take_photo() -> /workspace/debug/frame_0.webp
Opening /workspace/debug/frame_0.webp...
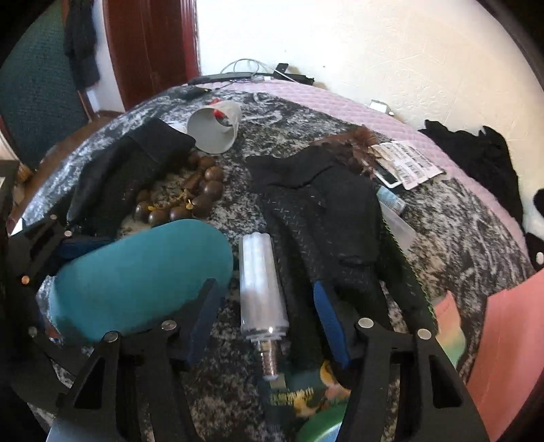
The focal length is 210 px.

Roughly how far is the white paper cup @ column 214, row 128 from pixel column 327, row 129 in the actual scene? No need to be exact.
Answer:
159 millimeters
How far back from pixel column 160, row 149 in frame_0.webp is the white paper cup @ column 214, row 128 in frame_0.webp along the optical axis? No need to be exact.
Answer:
61 millimeters
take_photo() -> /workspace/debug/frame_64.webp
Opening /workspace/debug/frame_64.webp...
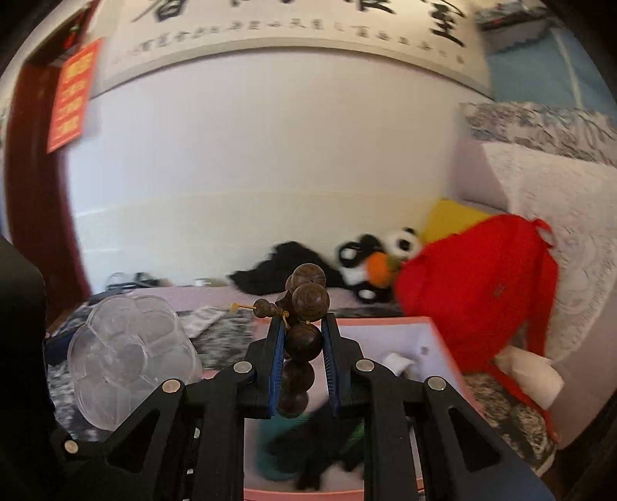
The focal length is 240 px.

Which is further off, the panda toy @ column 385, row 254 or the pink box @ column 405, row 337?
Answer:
The panda toy
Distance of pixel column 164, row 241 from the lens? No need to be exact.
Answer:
777 millimeters
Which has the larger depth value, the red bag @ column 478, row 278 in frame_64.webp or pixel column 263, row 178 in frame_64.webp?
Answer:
Pixel column 263, row 178 in frame_64.webp
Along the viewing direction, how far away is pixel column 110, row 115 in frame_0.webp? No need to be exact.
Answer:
1402 millimeters
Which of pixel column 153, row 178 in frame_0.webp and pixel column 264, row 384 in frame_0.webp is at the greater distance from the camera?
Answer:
Pixel column 153, row 178 in frame_0.webp
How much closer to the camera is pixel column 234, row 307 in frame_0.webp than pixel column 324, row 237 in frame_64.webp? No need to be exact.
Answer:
693 millimeters
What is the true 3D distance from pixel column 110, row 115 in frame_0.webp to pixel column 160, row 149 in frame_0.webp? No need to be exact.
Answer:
2165 millimeters
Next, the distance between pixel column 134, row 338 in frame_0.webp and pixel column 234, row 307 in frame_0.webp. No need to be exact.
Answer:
84 millimeters
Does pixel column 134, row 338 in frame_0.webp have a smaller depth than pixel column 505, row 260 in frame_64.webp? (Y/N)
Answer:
Y
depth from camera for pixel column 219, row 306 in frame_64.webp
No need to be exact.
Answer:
665 millimeters
